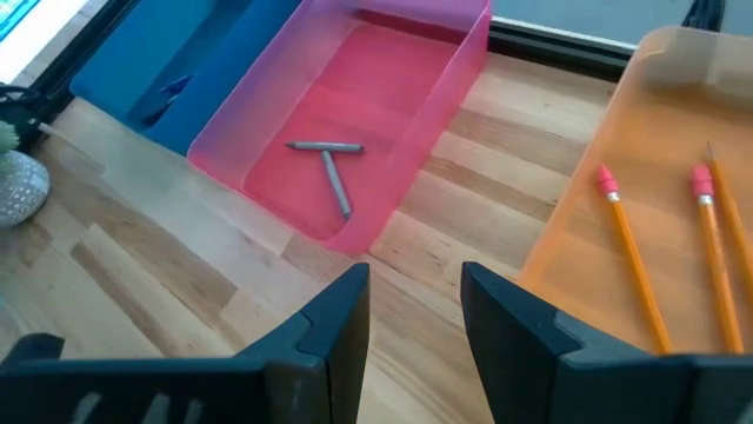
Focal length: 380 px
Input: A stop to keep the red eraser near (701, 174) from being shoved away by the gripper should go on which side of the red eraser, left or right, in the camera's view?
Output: right
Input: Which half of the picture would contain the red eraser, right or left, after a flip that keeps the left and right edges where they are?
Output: right
